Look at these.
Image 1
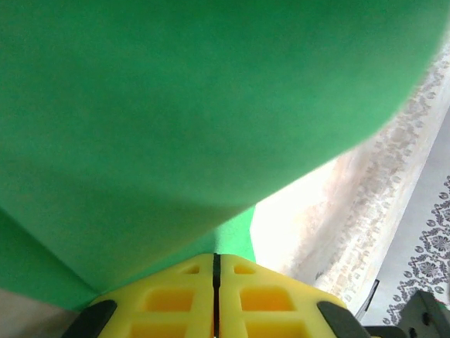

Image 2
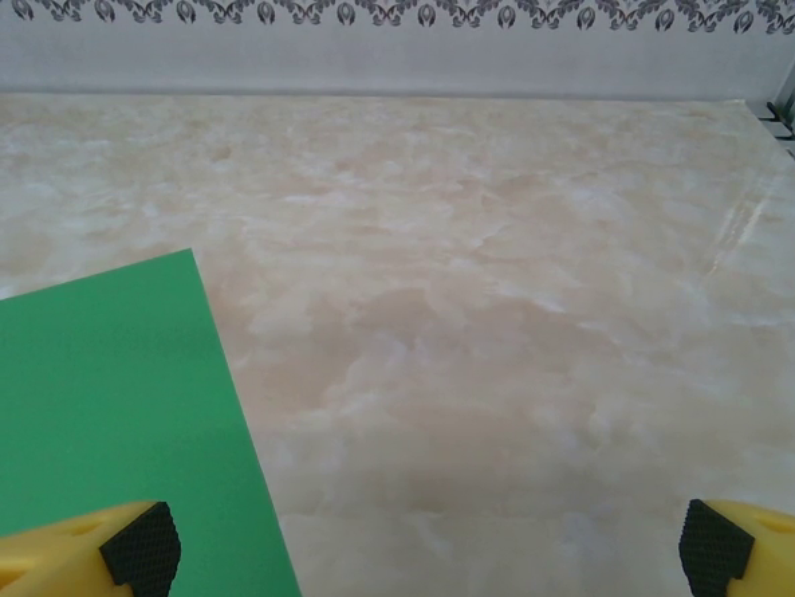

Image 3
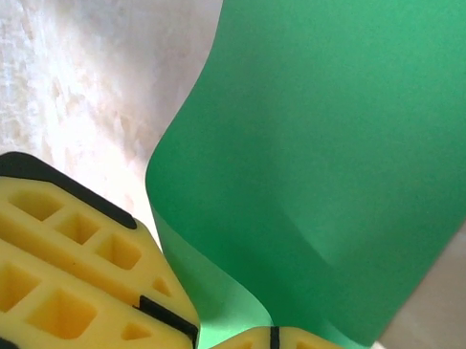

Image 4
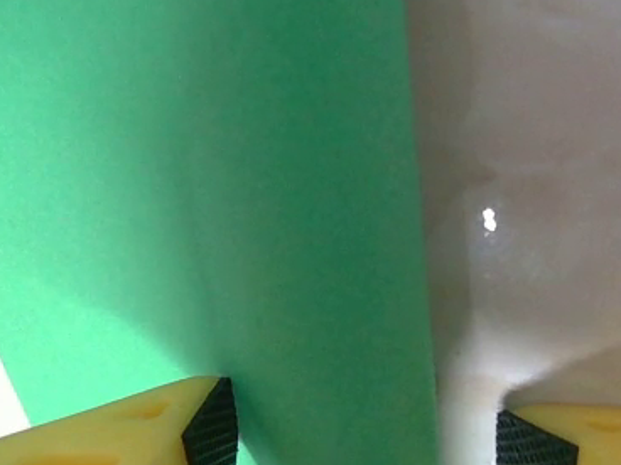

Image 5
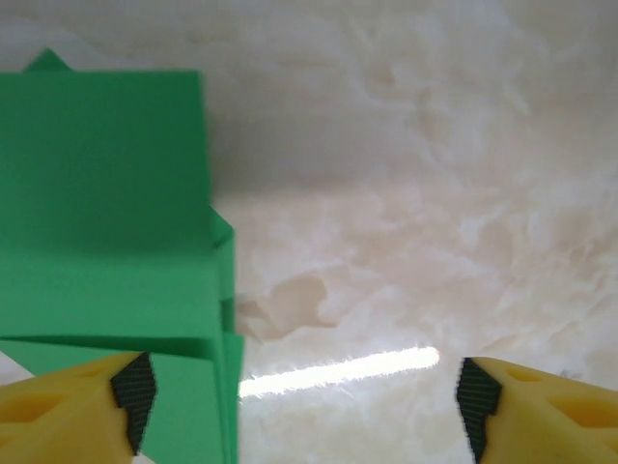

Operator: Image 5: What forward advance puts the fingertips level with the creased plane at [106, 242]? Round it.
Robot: I'd say 2 in.
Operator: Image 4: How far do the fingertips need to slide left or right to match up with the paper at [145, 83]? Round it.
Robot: Estimate: 1 in to the left.
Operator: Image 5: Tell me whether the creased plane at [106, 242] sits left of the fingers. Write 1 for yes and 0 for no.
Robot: 1
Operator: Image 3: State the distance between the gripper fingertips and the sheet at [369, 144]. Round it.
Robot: About 2 in from the sheet at [369, 144].
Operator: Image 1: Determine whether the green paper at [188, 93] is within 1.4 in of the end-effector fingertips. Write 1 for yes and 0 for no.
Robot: 0
